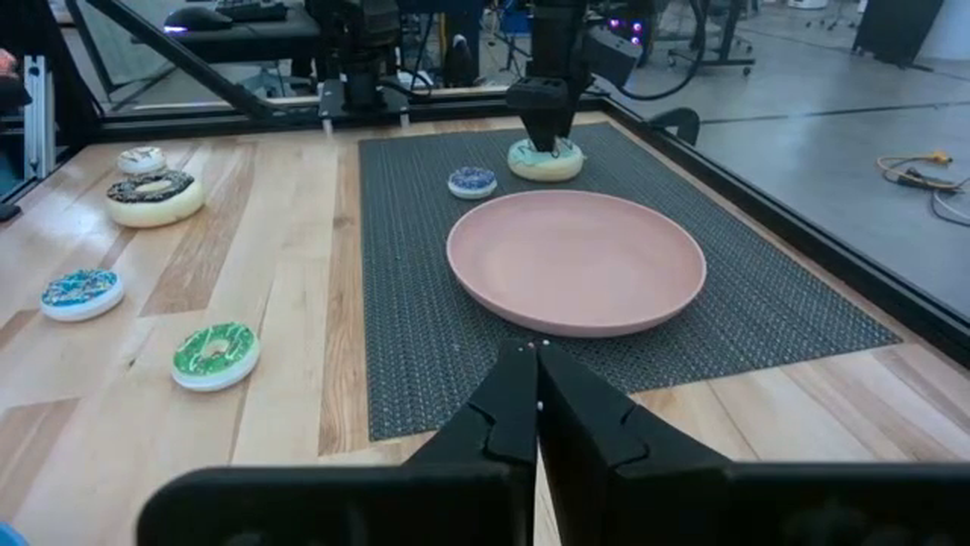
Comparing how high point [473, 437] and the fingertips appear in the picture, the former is lower.
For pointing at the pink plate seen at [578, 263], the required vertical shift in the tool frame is down.
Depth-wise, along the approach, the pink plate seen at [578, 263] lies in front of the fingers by 28 cm.
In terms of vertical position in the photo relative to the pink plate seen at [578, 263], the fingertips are further down.
